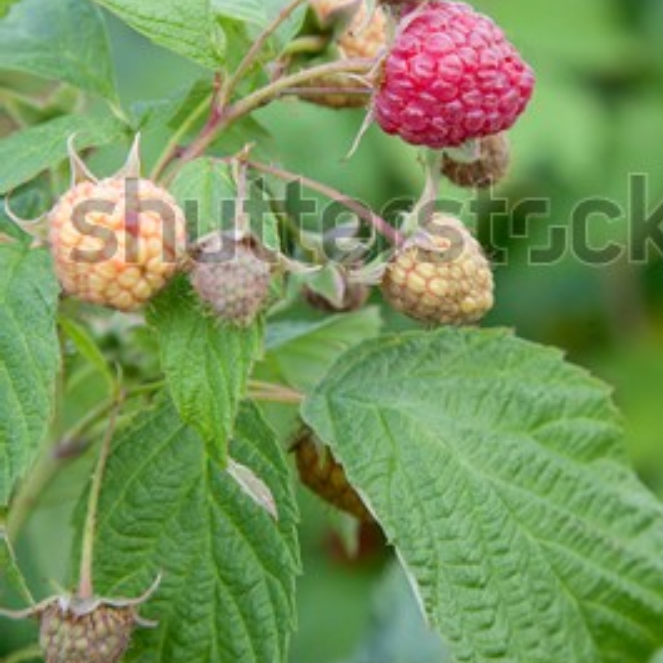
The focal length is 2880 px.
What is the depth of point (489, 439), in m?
0.382
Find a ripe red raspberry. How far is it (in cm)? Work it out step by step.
Location: (451, 78)
Edges: (376, 106), (516, 53)
Size in the image = sqrt((516 - 376)^2 + (106 - 53)^2) = 150 px
Physical size: about 1.9 cm
Distance from the camera = focal length * physical size / size in the image = 2880 * 1.9 / 150 = 36.5 cm
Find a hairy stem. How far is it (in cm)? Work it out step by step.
Location: (258, 101)
Edges: (176, 166), (371, 63)
Size in the image = sqrt((371 - 176)^2 + (166 - 63)^2) = 221 px
Physical size: about 2.8 cm
Distance from the camera = focal length * physical size / size in the image = 2880 * 2.8 / 221 = 36.5 cm
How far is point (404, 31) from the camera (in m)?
0.365
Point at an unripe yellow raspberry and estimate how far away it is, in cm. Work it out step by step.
Location: (116, 241)
Edges: (53, 261), (183, 218)
Size in the image = sqrt((183 - 53)^2 + (261 - 218)^2) = 137 px
Physical size: about 1.7 cm
Distance from the camera = focal length * physical size / size in the image = 2880 * 1.7 / 137 = 35.7 cm
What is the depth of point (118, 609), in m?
0.371
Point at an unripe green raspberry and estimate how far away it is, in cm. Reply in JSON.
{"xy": [349, 46], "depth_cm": 38.7}
